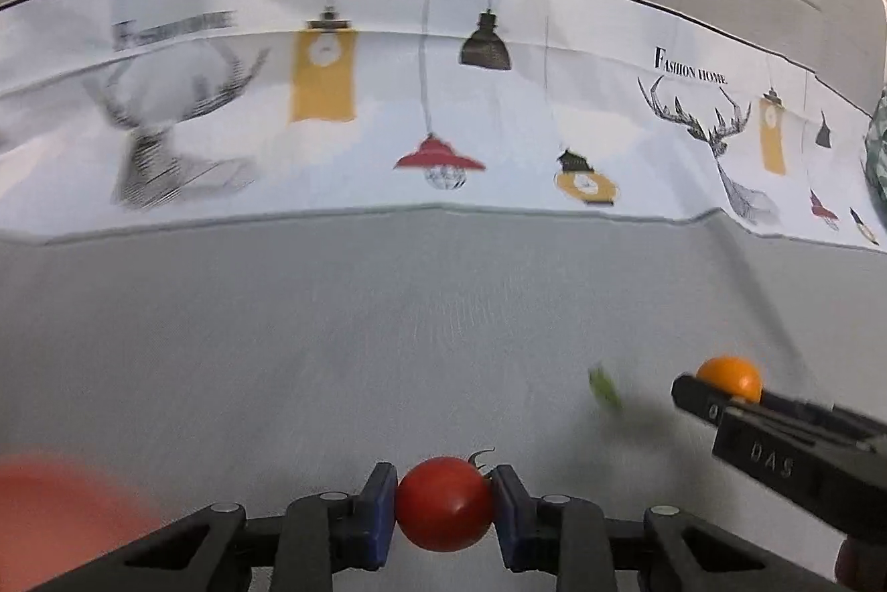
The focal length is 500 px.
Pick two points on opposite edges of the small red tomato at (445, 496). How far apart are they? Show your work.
Actual size ≈ 2.7 cm
Edges: (445, 456), (445, 552)
Size in the image = 552 - 456 = 96 px
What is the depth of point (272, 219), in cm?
33.7
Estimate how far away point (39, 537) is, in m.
0.17
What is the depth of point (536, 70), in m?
0.47
